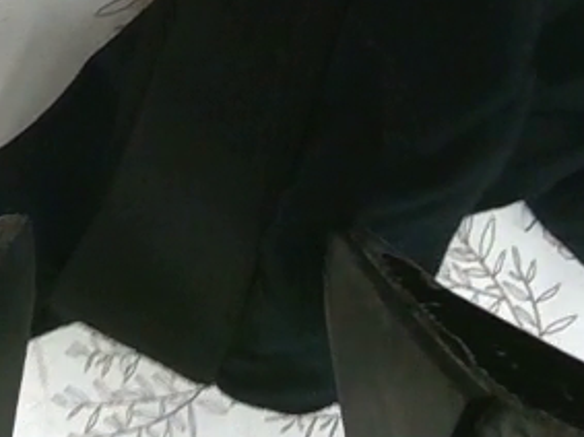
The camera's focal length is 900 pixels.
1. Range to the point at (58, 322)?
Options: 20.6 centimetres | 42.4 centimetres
20.6 centimetres
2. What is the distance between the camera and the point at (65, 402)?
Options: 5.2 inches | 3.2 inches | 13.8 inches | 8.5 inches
8.5 inches
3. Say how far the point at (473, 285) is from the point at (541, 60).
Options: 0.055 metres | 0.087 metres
0.055 metres
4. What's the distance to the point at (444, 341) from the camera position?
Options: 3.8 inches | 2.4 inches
3.8 inches
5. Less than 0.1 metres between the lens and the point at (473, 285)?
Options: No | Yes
No
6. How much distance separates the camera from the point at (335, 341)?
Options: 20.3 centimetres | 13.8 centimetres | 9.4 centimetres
13.8 centimetres
